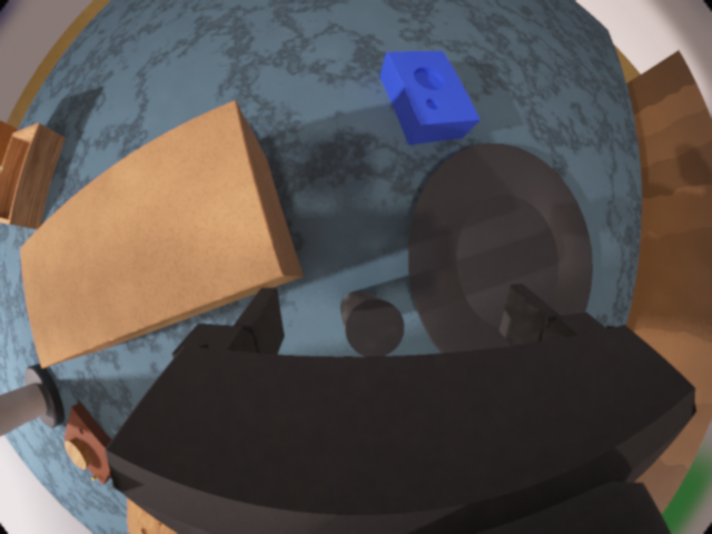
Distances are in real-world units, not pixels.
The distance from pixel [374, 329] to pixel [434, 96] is 18.6 cm.
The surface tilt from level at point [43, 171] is 90 degrees.
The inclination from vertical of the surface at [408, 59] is 90 degrees.
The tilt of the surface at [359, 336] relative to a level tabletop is 0 degrees.
